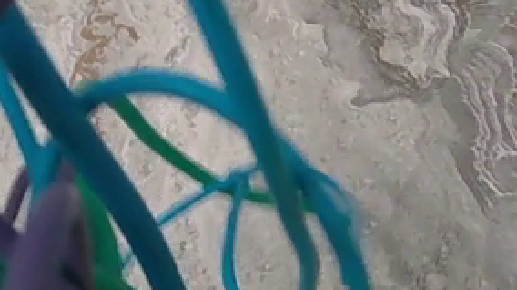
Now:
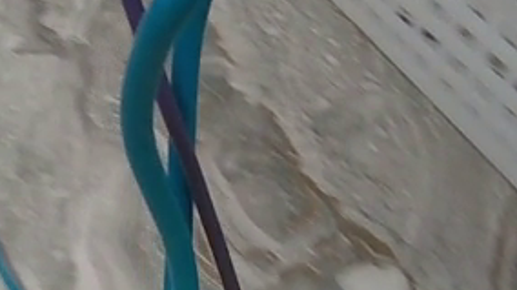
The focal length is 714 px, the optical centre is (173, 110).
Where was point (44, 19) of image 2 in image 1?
[384, 53]
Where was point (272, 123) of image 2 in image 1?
out of view
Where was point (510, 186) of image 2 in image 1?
out of view
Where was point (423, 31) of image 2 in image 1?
out of view
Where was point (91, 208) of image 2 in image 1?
out of view
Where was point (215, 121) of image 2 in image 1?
out of view
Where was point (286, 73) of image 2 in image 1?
out of view
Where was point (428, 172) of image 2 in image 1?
out of view
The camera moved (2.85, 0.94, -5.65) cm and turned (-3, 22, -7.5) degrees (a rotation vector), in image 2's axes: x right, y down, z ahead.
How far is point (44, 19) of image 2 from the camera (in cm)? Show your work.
In image 1: (384, 53)
Lens distortion: small
Corrected for the turn = (384, 53) rotated by (3, -22, 7.5) degrees = (113, 27)
Shift in x = 113 - 44 = 69 px
Pixels from centre = 113 - 173 = -60 px
Depth = (focal length * move right - pixels from centre * move ahead) / shift = (714 * 2.85 - (-60) * (-5.65)) / 69 = (2034.9 - 339) / 69 = 1695.9 / 69 = 24.6 cm
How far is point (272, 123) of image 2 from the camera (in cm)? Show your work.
In image 1: out of view, so can't triangulate
Estimated depth ≈ 22.5 cm
